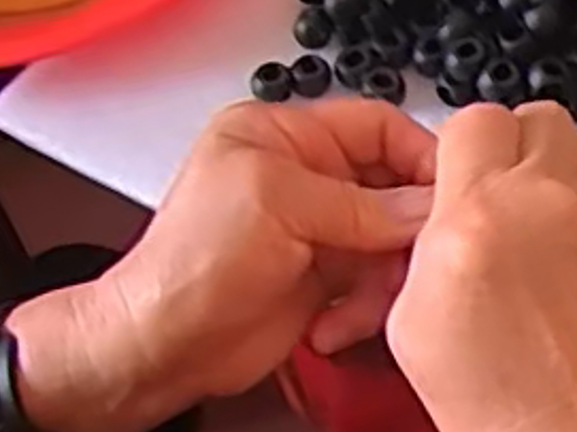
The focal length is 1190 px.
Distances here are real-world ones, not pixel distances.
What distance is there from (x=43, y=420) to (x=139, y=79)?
0.164 metres

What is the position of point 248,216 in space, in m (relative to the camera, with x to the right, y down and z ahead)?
(-0.012, 0.000, 0.372)

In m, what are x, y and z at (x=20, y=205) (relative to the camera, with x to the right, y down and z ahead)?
(-0.188, -0.008, 0.866)

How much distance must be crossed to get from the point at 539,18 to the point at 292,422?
28.02 inches

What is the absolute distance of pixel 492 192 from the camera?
1.047 ft

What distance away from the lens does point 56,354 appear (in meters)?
0.392

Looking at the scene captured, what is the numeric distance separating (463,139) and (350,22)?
160mm

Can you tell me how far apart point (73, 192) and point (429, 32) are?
16.56 inches

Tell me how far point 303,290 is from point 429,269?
80 millimetres

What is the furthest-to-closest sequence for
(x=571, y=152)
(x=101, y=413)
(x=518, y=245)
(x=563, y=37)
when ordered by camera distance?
(x=563, y=37) > (x=101, y=413) > (x=571, y=152) > (x=518, y=245)

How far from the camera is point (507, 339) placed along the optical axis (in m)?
0.312

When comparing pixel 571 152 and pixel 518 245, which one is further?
pixel 571 152

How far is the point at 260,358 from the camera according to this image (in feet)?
1.286

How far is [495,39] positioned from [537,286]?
18.4 centimetres

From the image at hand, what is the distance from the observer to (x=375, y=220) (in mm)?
382

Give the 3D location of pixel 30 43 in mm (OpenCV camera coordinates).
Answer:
(-104, -70, 493)

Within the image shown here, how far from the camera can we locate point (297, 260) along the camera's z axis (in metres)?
0.379

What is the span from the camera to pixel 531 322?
31.2 cm

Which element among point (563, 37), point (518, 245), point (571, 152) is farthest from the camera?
point (563, 37)

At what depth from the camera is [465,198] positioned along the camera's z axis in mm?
321

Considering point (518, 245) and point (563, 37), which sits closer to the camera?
point (518, 245)

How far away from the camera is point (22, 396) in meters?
0.394

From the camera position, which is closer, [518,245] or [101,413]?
[518,245]
